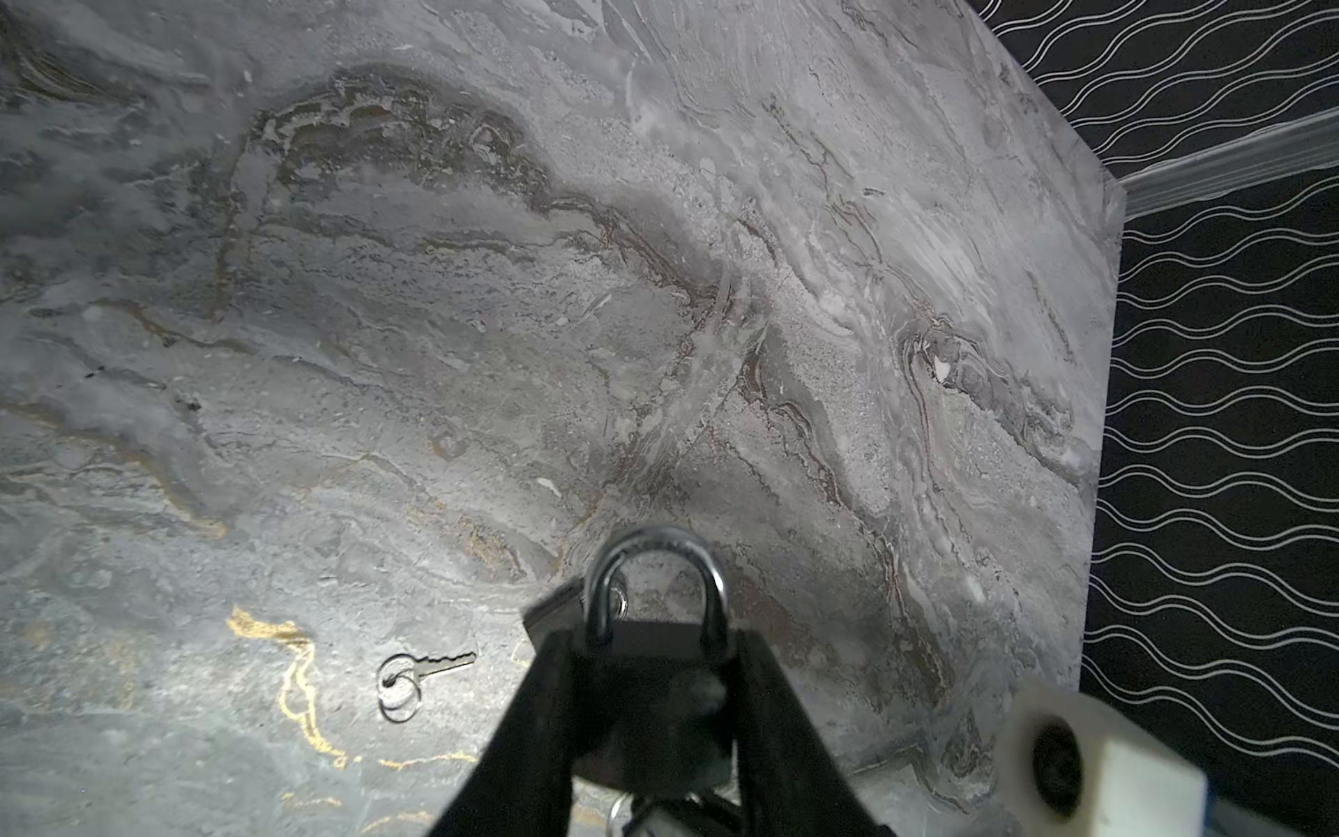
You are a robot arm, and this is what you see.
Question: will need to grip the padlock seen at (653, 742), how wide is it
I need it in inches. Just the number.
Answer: 1.1

